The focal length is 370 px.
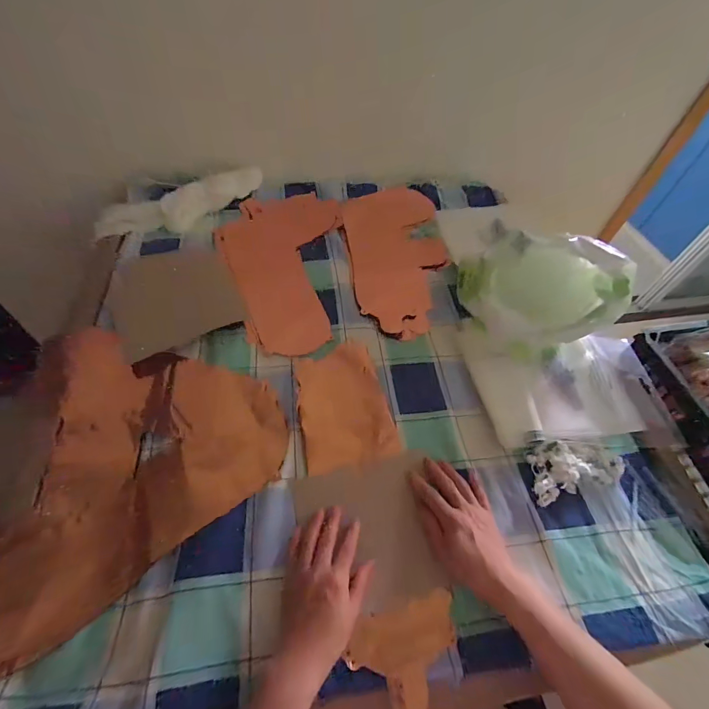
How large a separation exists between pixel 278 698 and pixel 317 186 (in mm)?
890

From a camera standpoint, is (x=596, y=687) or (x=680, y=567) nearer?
(x=596, y=687)

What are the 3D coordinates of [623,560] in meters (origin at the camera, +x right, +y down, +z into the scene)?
(0.335, 0.257, 0.457)

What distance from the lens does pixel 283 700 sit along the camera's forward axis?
0.347 metres

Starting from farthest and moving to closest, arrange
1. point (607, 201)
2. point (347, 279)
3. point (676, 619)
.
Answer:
point (607, 201) → point (347, 279) → point (676, 619)

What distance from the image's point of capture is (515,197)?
148.0 centimetres

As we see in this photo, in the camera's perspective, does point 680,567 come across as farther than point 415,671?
Yes

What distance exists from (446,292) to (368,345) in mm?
201

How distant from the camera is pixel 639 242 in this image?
2.051 m

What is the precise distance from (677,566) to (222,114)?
3.610ft

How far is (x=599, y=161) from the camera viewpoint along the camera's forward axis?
1255mm

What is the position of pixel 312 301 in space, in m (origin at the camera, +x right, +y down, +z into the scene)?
(-0.075, -0.096, 0.663)

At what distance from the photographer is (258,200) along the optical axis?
0.835 metres

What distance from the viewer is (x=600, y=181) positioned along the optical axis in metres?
1.281

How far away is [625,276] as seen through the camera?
22.10 inches

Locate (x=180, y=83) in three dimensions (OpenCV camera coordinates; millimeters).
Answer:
(-348, -543, 734)

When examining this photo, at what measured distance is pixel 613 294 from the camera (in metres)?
0.583

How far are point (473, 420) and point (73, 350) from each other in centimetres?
63.4

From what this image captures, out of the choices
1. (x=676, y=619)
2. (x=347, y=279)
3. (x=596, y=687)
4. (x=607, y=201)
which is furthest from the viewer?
(x=607, y=201)

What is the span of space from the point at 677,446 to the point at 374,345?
1.594 ft

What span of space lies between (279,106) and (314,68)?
11.5cm

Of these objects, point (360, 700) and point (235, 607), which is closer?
point (360, 700)

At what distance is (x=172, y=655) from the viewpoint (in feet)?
1.194
